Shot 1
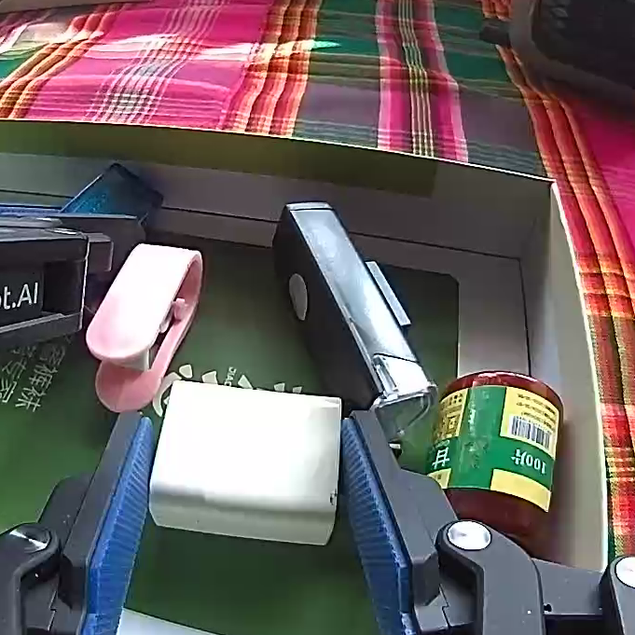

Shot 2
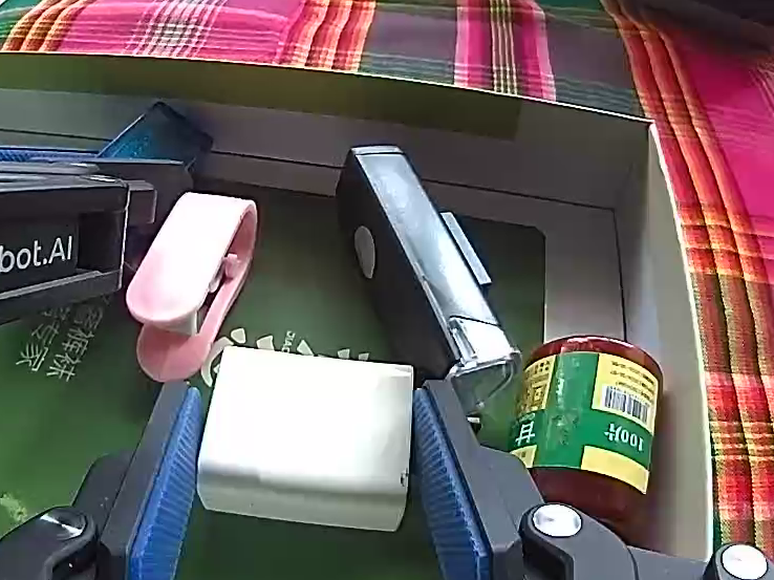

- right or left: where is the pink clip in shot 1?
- left
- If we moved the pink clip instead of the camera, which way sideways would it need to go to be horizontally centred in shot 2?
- right
